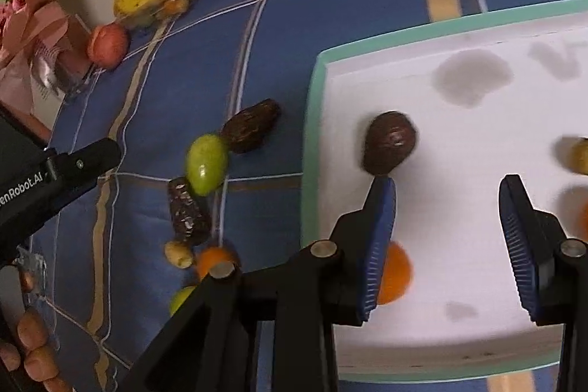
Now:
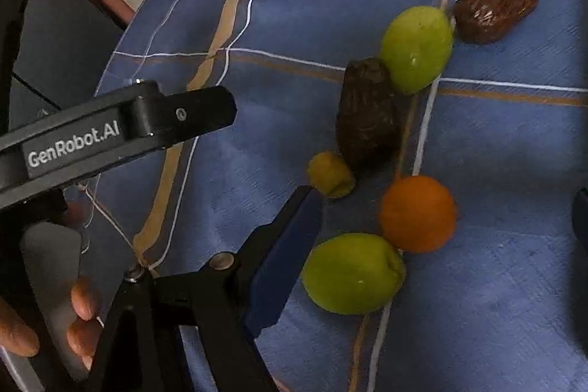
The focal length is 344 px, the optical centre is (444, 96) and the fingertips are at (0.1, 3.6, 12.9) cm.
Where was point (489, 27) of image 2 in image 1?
[241, 141]
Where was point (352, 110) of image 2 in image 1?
[178, 210]
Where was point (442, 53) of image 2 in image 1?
[220, 164]
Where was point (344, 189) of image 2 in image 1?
[186, 261]
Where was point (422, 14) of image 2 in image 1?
[202, 142]
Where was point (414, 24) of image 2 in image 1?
[197, 151]
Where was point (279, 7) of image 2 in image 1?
[140, 136]
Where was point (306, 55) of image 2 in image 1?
[158, 174]
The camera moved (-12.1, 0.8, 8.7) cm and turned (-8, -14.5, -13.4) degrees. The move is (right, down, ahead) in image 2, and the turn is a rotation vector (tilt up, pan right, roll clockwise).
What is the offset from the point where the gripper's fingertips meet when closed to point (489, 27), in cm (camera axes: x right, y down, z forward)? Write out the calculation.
Same point in image 1: (241, 141)
Lens distortion: too large to triangulate
Depth by eye ≈ 18.4 cm
Right of the camera = (x - centre x) * depth / focal length = (489 - 444) * 18.4 / 344 = 2.4 cm
Down from the camera = (y - centre y) * depth / focal length = (27 - 96) * 18.4 / 344 = -3.7 cm
Offset = (right, down, depth) - fingertips = (2.4, -3.7, 18.4) - (0.1, 3.6, 12.9) = (2.3, -7.3, 5.5) cm
Between the fingers? no
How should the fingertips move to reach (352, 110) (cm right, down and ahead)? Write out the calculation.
Same point in image 1: (178, 210)
Lens distortion: too large to triangulate
Depth by eye ≈ 16.7 cm
Right of the camera = (x - centre x) * depth / focal length = (352 - 444) * 16.7 / 344 = -4.5 cm
Down from the camera = (y - centre y) * depth / focal length = (110 - 96) * 16.7 / 344 = 0.7 cm
Offset = (right, down, depth) - fingertips = (-4.5, 0.7, 16.7) - (0.1, 3.6, 12.9) = (-4.6, -2.9, 3.8) cm
Between the fingers? no
